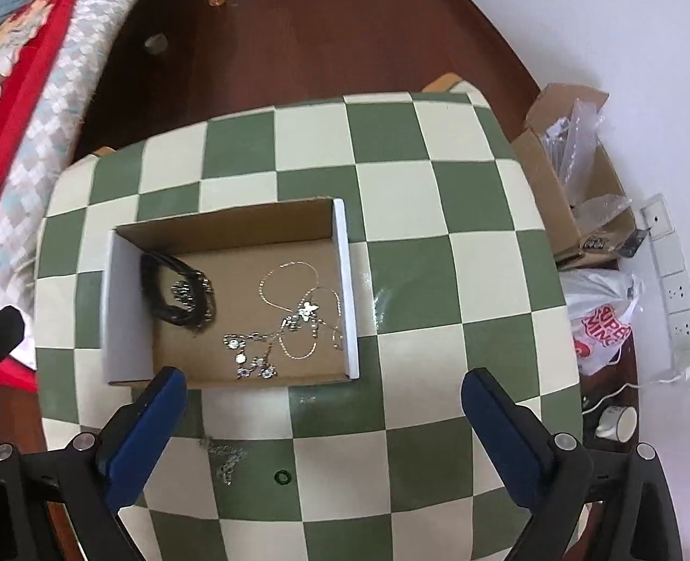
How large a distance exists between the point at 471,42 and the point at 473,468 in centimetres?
134.9

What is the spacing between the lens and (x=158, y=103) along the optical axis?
0.84m

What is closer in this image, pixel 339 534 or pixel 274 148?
pixel 339 534

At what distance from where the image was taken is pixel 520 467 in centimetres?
6.9

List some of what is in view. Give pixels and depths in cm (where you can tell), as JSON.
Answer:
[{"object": "small crumpled silver chain", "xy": [225, 458]}, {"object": "dark ring", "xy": [282, 476]}, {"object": "glossy green-and-cream checkered cloth", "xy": [434, 286], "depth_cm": 28.3}, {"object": "shallow cardboard tray", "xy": [229, 232], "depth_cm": 25.2}, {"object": "coiled black cord necklace", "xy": [177, 294]}]

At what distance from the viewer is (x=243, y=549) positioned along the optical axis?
22.0cm

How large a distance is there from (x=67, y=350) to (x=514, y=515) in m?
0.48

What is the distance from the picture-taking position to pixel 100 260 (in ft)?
0.91

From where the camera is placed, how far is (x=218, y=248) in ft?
0.92

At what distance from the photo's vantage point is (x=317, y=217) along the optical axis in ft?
0.81

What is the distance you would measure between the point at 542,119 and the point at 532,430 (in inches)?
32.72

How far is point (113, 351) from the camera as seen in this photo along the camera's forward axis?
19.7 centimetres

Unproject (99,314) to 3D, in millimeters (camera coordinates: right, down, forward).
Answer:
(-241, 35, 263)

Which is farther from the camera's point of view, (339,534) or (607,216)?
(607,216)

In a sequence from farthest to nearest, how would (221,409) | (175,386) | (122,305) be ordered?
(221,409) > (122,305) > (175,386)

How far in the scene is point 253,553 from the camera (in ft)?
0.72

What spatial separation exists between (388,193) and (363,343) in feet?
0.45

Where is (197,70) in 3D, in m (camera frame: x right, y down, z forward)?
(-0.488, -0.711, 0.883)
